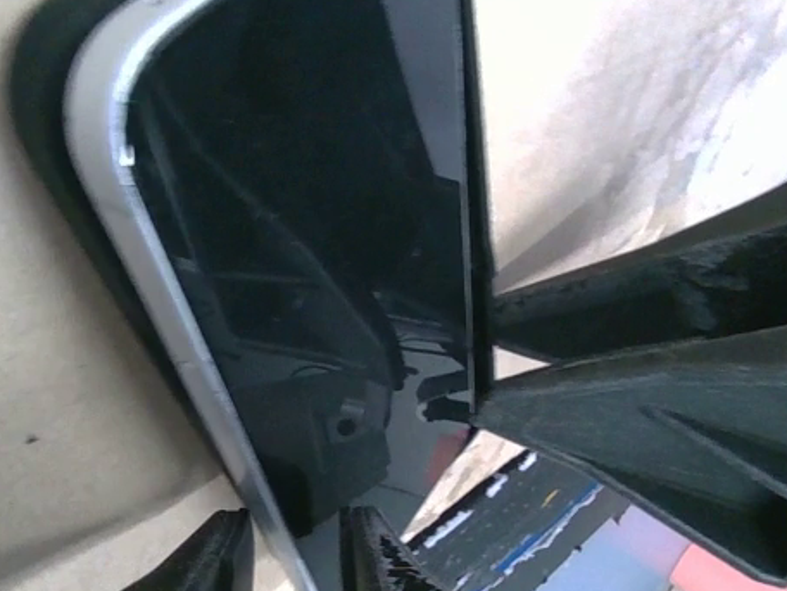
How much left-right adjustment before the fingers are lined up with the phone?
Answer: 0.3 cm to the left
How far in front of the end effector tip, along its axis, is the phone?
Answer: 1.7 cm
